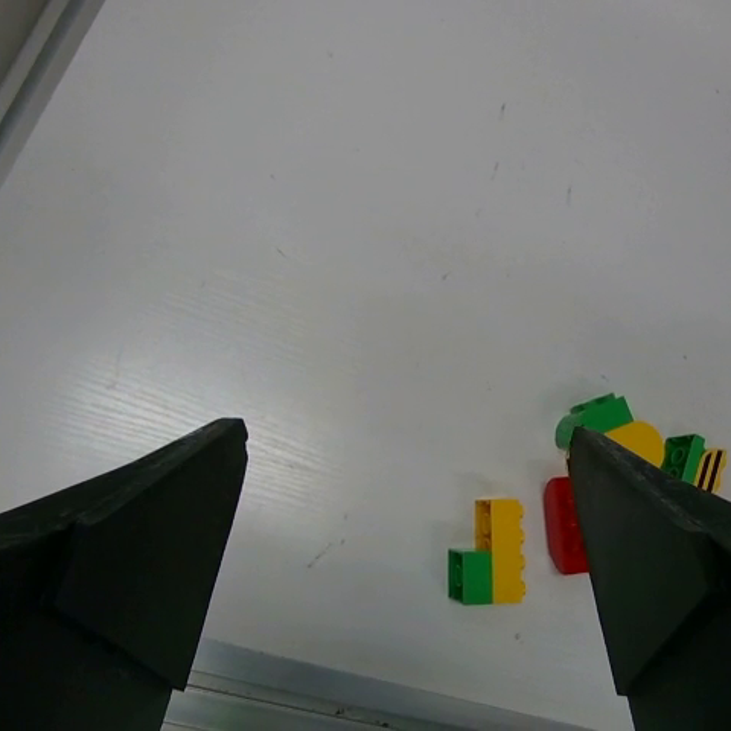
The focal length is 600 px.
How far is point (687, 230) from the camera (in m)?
0.502
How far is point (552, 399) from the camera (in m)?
0.436
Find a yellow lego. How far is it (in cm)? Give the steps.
Pixel: (500, 536)
Opposite edges: (498, 500), (501, 602)
Size in pixels = √((501 - 498)² + (602 - 500)²) = 102 px
True size ≈ 6.1 cm
Depth = focal length × true size / size in pixels = 600 × 6.1 / 102 = 35.9 cm
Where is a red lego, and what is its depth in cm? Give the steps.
Pixel: (565, 541)
Opposite edges: (551, 480), (572, 574)
Size in pixels = √((572 - 551)² + (574 - 480)²) = 96 px
True size ≈ 6.2 cm
Depth = focal length × true size / size in pixels = 600 × 6.2 / 96 = 38.8 cm
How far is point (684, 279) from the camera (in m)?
0.490
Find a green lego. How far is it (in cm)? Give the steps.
Pixel: (469, 567)
Opposite edges: (470, 552), (470, 603)
Size in pixels = 603 - 552 = 51 px
True size ≈ 3.0 cm
Depth = focal length × true size / size in pixels = 600 × 3.0 / 51 = 35.3 cm
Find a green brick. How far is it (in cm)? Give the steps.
Pixel: (608, 411)
Opposite edges: (555, 434), (626, 404)
Size in pixels = √((626 - 555)² + (434 - 404)²) = 77 px
True size ≈ 5.4 cm
Depth = focal length × true size / size in pixels = 600 × 5.4 / 77 = 42.1 cm
